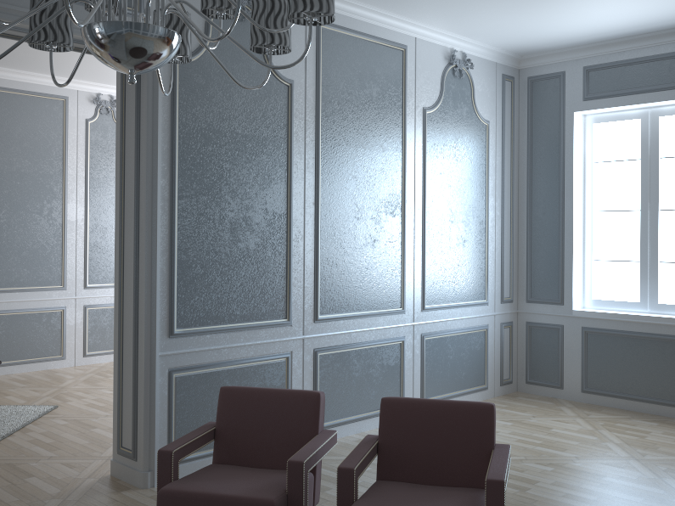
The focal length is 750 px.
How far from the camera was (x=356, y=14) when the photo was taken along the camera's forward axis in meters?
4.77

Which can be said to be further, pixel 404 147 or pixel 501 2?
pixel 404 147

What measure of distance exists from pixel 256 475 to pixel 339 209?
214cm

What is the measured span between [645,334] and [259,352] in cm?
290

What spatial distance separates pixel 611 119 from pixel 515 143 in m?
0.77

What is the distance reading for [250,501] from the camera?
262 cm

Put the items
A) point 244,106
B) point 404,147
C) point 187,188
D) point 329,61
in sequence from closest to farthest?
point 187,188 < point 244,106 < point 329,61 < point 404,147

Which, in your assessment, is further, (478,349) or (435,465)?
(478,349)

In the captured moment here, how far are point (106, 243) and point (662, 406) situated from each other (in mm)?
5263

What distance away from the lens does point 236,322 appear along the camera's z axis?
418cm

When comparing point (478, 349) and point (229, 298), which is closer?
point (229, 298)

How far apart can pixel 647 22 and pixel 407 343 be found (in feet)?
9.00

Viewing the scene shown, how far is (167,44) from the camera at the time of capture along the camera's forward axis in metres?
1.79

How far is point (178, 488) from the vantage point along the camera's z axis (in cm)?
271

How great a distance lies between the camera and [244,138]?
165 inches

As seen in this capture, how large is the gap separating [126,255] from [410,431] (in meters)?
1.83

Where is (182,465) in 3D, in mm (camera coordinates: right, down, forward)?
(-798, 1099, 3957)

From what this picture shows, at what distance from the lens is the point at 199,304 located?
4.00 m

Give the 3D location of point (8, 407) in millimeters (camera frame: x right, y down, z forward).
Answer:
(-2374, 1116, 5552)

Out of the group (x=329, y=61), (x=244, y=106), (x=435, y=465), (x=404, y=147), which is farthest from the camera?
(x=404, y=147)

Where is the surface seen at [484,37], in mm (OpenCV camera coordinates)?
(1086, -1591, 5492)

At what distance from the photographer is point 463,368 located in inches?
223

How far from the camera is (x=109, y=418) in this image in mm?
5288
